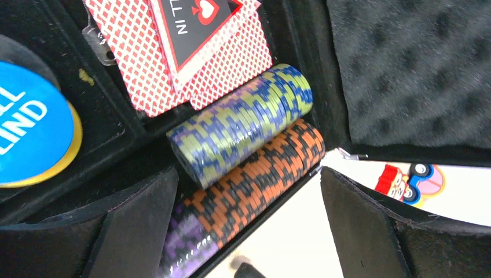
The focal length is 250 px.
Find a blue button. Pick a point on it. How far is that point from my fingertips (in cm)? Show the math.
Where the fingertips would meet: pixel (246, 187), depth ≈ 14.8 cm
Blue button: pixel (36, 120), depth ≈ 10.5 cm
Ahead = object depth - fingertip depth = 10.5 - 14.8 = -4.3 cm
Right of the fingertips ≈ -8.8 cm
Down from the fingertips ≈ -3.5 cm
Distance = √(ahead² + right² + down²) = √((-4.3)² + (-8.8)² + (-3.5)²) = 10.4 cm
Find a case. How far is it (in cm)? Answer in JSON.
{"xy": [394, 72], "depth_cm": 16.8}
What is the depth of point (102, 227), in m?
0.072
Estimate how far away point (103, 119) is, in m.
0.133
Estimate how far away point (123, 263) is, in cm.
8.4
